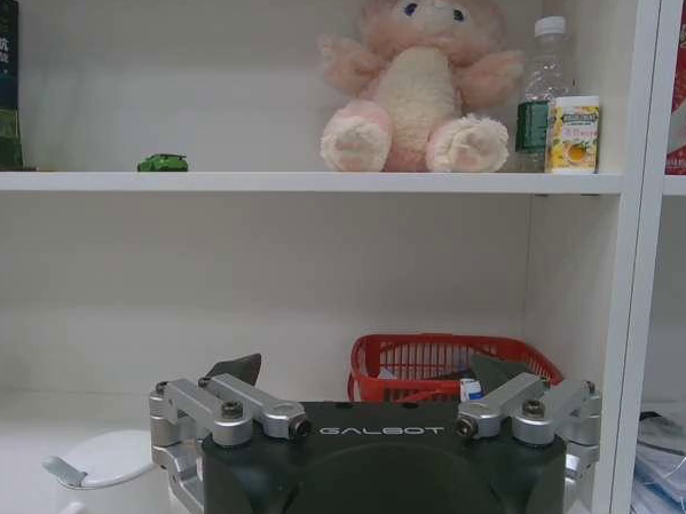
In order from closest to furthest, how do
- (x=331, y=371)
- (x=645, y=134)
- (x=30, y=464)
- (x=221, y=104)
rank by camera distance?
(x=645, y=134) < (x=30, y=464) < (x=221, y=104) < (x=331, y=371)

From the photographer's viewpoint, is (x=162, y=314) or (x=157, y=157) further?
(x=162, y=314)

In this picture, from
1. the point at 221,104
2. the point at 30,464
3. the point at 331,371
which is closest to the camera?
the point at 30,464

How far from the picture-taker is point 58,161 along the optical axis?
2.277 feet

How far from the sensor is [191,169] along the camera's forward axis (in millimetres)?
682

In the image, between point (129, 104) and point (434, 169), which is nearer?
point (434, 169)

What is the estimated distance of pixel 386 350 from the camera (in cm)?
68.7

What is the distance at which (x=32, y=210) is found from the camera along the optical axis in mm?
708

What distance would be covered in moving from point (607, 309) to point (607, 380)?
7.2cm

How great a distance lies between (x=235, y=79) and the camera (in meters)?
0.660

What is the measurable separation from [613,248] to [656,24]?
0.668 ft

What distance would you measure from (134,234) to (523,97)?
585 mm

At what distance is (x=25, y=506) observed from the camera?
477mm

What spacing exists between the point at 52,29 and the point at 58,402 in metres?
0.571

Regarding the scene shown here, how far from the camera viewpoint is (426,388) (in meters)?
0.509

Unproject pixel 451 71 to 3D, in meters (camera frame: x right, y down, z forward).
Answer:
(0.132, -0.225, 0.544)

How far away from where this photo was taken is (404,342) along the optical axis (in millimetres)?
687

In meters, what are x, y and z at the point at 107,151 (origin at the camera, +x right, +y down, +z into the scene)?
(-0.361, -0.161, 0.687)

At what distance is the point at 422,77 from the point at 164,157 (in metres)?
0.309

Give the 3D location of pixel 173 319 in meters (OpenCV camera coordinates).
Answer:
(-0.270, 0.100, 0.716)

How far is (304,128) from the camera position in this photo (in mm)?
663

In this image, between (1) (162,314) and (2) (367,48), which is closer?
(2) (367,48)

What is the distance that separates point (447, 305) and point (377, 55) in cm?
36.6
